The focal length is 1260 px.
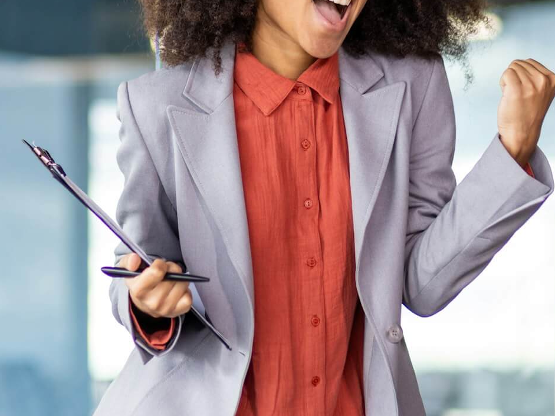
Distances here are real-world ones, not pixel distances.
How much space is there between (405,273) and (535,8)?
9.28 feet

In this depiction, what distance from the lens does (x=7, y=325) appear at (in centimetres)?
432

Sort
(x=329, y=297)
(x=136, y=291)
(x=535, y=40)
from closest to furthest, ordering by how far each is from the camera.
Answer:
(x=136, y=291), (x=329, y=297), (x=535, y=40)

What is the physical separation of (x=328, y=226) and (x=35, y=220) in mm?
2826

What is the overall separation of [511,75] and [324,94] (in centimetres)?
33

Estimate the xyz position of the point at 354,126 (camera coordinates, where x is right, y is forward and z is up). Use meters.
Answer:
(0.10, 1.70, 0.11)

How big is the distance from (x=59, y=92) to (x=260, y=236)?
2.90 metres

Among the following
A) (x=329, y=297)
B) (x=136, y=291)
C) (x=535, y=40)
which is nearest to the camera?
(x=136, y=291)

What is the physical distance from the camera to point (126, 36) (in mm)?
4523

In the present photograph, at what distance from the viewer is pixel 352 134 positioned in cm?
170

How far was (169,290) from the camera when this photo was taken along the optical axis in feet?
4.68

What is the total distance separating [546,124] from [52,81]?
171 cm

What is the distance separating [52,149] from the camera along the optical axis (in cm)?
442

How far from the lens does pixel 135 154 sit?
1.72 m

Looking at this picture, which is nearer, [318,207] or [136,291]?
[136,291]

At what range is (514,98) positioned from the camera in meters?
1.50

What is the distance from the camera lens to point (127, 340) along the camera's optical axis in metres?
4.46

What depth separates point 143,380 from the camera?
1.67 m

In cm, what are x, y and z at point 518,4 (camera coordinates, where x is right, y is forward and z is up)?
(82, 438, 70)

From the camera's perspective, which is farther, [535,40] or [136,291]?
[535,40]

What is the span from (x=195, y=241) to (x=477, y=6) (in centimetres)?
66

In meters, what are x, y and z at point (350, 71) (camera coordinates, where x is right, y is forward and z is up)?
(0.10, 1.79, 0.19)

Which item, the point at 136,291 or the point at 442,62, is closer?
the point at 136,291
